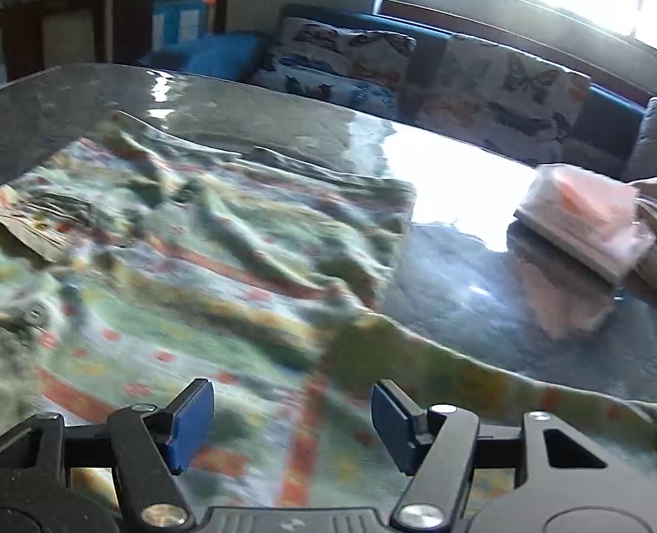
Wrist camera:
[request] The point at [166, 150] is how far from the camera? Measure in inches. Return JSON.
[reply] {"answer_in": 15.6}
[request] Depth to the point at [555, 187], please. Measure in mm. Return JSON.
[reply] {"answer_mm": 363}
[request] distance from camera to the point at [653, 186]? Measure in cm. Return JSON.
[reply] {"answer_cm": 42.7}
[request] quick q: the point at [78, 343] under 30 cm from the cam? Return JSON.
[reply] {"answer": true}
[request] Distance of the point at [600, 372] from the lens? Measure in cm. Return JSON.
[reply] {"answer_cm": 24.5}
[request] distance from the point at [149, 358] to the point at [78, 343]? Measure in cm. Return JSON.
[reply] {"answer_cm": 4.1}
